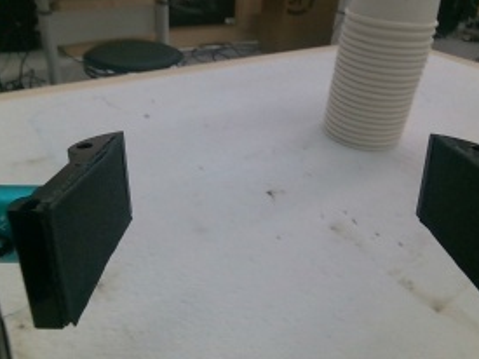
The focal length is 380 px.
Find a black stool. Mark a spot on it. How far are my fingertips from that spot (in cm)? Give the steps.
Where the fingertips would meet: at (272, 174), depth ≈ 11.4 cm
Black stool: at (126, 56), depth ≈ 117.4 cm
Ahead = object depth − fingertip depth = 117.4 − 11.4 = 106.0 cm
Right of the fingertips ≈ -36.5 cm
Down from the fingertips ≈ -29.6 cm
Total distance = √(ahead² + right² + down²) = √(106.0² + (-36.5)² + (-29.6)²) = 116.0 cm
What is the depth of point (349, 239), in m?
0.230
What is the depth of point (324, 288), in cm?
19.7
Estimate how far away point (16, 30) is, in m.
2.191
